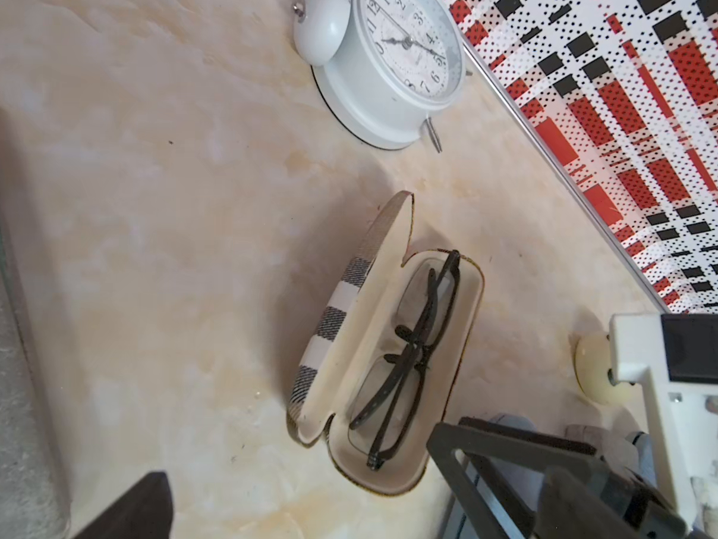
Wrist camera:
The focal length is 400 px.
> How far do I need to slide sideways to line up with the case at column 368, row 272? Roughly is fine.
About 1 cm right.
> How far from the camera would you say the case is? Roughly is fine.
It's 22 cm away.
